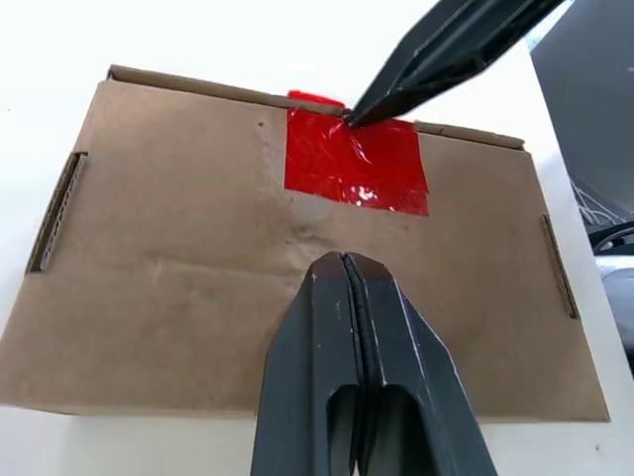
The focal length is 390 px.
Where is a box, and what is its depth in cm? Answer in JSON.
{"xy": [174, 248], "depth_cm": 9.7}
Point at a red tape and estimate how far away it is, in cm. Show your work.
Pixel: (369, 168)
Edges: (286, 154), (422, 168)
Span in the image = sqrt((422 - 286)^2 + (168 - 154)^2) = 137 px
Real span: about 4.5 cm
Distance from the camera = focal length * real span / span in the image = 390 * 4.5 / 137 = 12.8 cm
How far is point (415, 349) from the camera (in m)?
0.061
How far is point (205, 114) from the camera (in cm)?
11.6
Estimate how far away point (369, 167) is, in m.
0.124
